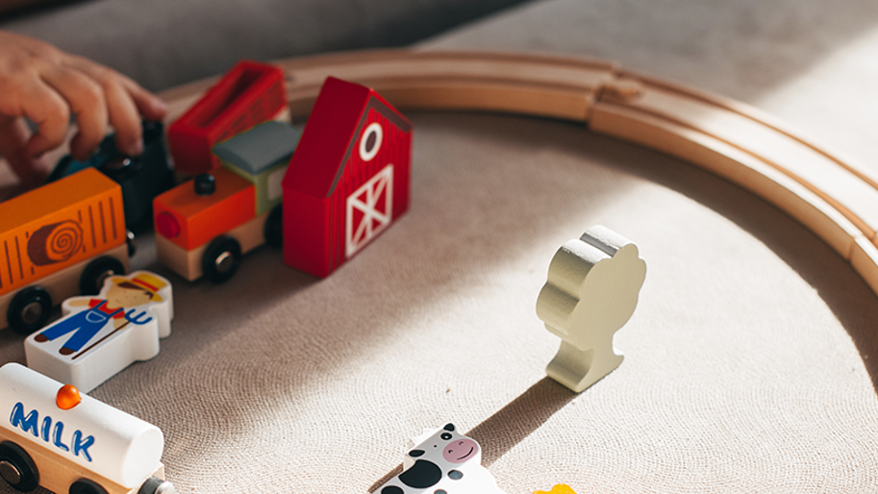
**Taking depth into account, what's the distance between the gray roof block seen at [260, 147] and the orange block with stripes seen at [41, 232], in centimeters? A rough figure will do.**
9 centimeters.

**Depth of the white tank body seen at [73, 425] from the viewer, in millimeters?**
368 millimeters.

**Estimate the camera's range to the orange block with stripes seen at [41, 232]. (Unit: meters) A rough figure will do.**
0.44 meters.

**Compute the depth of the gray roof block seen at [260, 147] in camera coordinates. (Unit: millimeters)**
484 millimeters.

